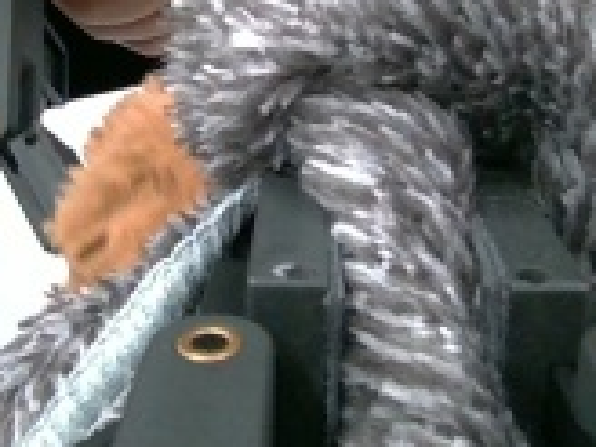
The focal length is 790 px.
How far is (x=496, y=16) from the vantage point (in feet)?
0.28

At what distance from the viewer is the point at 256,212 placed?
90mm

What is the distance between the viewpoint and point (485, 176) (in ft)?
0.31

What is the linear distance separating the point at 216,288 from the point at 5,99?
10.3cm

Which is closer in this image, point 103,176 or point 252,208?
point 252,208

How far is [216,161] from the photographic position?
9.2cm

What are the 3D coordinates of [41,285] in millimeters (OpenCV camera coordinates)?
(-147, 35, 459)

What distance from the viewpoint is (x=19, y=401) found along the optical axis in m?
0.09

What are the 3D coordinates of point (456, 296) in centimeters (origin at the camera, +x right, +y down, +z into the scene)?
(1.5, 0.7, 7.8)

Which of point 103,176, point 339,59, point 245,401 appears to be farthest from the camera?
point 103,176

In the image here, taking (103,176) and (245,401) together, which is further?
(103,176)

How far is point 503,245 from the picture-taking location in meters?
0.08

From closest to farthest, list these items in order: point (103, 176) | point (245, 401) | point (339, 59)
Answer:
point (245, 401) < point (339, 59) < point (103, 176)

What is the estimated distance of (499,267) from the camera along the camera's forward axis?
79 millimetres

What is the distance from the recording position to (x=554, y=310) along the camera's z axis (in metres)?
0.07

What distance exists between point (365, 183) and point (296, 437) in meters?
0.03

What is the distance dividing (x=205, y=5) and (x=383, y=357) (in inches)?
1.81

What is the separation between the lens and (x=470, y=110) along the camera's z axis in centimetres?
9.0

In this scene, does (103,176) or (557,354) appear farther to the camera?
(103,176)

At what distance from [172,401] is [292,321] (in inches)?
0.58

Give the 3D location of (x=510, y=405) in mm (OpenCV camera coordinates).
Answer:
(21, 18, 79)
